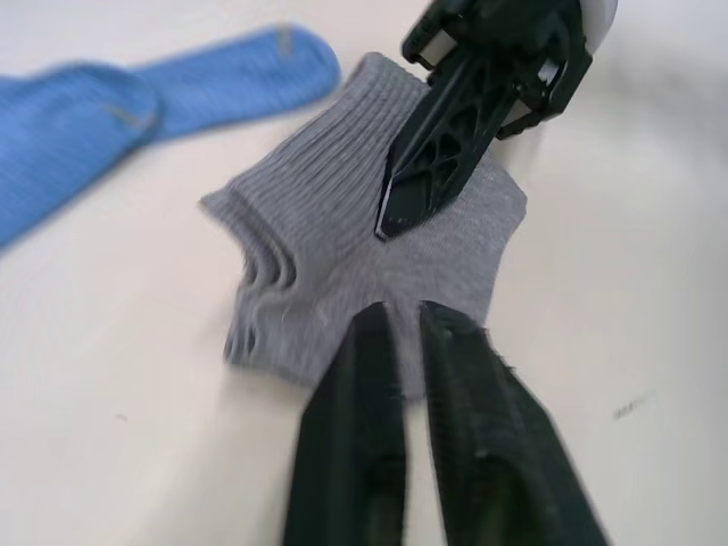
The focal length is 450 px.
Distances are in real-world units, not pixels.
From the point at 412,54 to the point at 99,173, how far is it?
16.1 cm

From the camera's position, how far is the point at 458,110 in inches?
6.11

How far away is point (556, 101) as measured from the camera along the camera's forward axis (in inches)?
6.84

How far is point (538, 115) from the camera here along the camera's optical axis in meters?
0.182

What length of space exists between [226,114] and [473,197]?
0.493 ft

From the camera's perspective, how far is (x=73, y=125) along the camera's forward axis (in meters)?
0.224

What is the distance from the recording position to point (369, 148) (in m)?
0.146

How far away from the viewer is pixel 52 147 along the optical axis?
0.216 m

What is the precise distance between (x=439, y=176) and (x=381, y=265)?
38 millimetres

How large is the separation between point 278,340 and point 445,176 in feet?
0.261

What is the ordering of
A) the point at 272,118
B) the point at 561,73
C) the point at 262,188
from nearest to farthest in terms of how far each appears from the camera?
the point at 262,188 < the point at 561,73 < the point at 272,118

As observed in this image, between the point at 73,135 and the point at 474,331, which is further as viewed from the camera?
the point at 73,135

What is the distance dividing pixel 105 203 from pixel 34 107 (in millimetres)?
72

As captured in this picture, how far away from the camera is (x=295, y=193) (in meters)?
0.129

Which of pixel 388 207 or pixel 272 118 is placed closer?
pixel 388 207

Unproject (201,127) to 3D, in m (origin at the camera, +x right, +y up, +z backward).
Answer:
(-0.088, 0.078, -0.241)

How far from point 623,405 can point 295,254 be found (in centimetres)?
12.7

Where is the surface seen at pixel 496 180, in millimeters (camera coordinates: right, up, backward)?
(54, 38, -183)

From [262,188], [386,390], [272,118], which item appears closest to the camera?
[386,390]

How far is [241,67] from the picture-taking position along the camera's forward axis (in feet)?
0.875

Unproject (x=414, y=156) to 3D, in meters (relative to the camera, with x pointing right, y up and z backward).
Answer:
(0.017, 0.038, -0.147)

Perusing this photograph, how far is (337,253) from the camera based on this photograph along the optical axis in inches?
5.39
